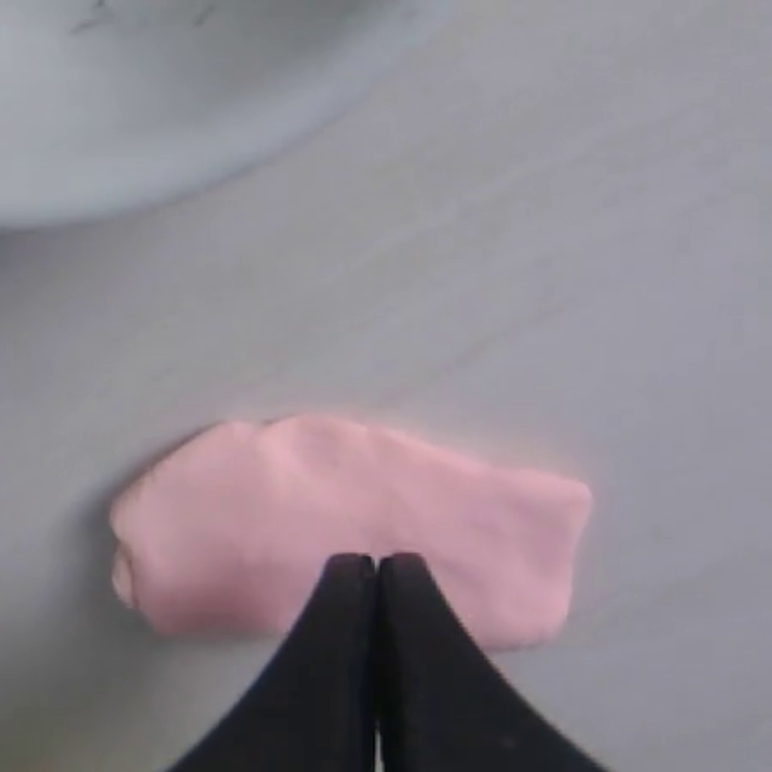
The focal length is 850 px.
Exercise: find the lateral displacement from the fingertips to the bowl @ [76, 104].
[A] left: 3.9 cm [B] right: 3.9 cm
Answer:
[A]
How far away along the pointing direction is the bowl @ [76, 104] from the gripper fingertips (centimeters)?
Answer:
1.4 cm
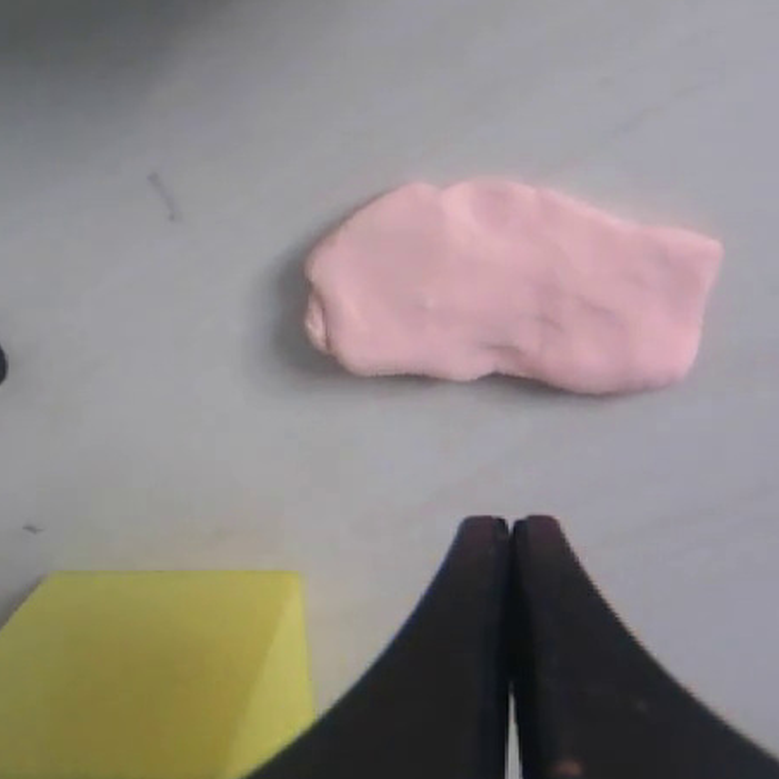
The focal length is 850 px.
Exercise: find the lateral displacement from the fingertips to the clay @ [516, 305]. I need it in centimeters.
Answer:
Right: 0.2 cm
How far away along the pointing direction is the clay @ [516, 305] from the gripper fingertips?
[A] 9.1 cm [B] 6.3 cm
Answer:
[B]
